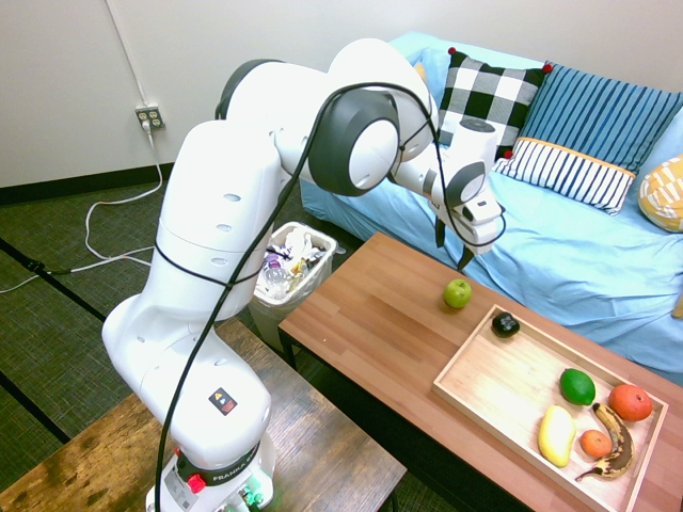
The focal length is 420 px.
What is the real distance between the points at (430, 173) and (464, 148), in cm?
7.5
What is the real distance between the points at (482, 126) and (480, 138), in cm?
2.8
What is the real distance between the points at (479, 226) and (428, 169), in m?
0.18
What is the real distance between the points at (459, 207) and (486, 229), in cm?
7.0
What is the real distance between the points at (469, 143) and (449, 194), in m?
0.10
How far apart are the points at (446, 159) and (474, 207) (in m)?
0.14
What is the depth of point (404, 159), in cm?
60.5
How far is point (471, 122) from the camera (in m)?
0.79
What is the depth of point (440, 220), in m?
1.00
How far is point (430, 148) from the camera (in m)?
0.78
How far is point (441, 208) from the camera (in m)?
0.97
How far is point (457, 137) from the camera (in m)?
0.78
